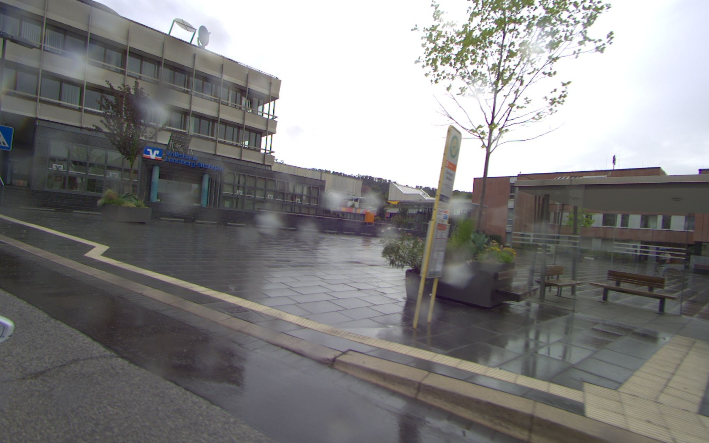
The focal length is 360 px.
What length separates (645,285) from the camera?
940 centimetres

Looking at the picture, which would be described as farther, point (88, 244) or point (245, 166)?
point (245, 166)

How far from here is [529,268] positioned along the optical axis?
37.4 feet

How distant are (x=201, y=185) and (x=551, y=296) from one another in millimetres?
28195

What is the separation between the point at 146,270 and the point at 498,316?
23.8 ft

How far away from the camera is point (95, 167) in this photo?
27302 mm

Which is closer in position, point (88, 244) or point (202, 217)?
point (88, 244)

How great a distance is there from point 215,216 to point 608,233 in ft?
159

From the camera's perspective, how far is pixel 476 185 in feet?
179

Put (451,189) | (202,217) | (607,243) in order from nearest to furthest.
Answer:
1. (451,189)
2. (202,217)
3. (607,243)

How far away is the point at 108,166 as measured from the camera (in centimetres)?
2508

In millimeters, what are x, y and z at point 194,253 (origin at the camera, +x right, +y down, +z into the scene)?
(-4737, 625, 10690)

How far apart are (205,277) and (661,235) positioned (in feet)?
176

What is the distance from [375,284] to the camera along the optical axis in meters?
8.68

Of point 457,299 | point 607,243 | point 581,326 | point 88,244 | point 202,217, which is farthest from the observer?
point 607,243

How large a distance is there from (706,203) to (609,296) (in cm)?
361

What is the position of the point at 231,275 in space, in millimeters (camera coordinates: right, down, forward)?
(-2817, 946, 8216)

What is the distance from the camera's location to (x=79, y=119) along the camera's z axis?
2700 centimetres

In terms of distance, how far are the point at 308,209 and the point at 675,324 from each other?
3141 cm

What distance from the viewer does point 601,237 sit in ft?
158

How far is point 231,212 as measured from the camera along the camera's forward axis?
25833 millimetres

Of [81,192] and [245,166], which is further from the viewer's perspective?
[245,166]

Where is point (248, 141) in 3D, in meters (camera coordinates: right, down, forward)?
(-10.95, -8.83, 37.06)
